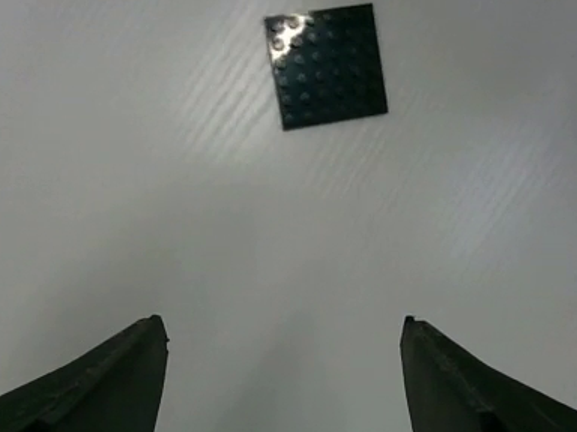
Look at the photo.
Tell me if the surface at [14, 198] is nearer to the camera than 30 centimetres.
yes
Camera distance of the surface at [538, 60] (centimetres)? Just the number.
27.2
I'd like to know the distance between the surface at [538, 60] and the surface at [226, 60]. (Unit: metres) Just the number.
0.142
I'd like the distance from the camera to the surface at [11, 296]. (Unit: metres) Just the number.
0.249
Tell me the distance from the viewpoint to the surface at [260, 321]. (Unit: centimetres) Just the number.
26.3
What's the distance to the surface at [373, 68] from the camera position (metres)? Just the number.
0.261
